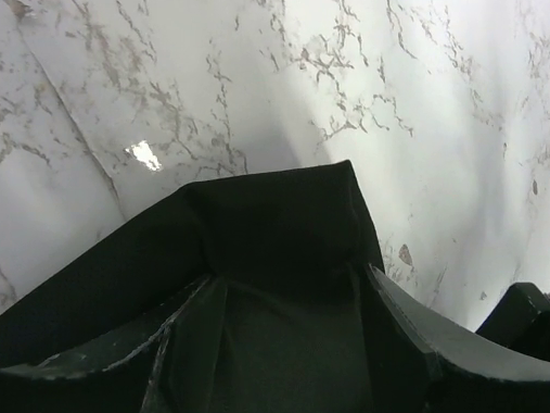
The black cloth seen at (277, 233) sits 0.148 m from the camera.
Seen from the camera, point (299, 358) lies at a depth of 0.174 m.
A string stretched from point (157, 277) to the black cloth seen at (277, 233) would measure 0.042 m.
